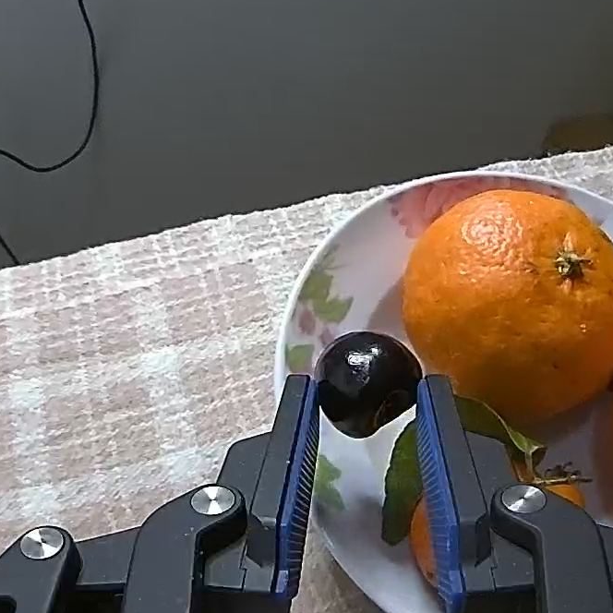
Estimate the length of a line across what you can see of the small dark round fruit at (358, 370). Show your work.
Real span ≈ 2.2 cm
Opposite edges: (337, 339), (393, 419)
Apparent span = sqrt((393 - 337)^2 + (419 - 339)^2) = 98 px
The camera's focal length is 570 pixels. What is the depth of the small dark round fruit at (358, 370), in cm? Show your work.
Depth = focal length * real span / apparent span = 570 * 2.2 / 98 = 12.8 cm
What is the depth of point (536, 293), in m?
0.146
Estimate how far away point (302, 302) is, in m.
0.166
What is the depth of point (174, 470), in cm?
15.8
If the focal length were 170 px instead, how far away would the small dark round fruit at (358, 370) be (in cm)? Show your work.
Depth = focal length * real span / apparent span = 170 * 2.2 / 98 = 3.8 cm
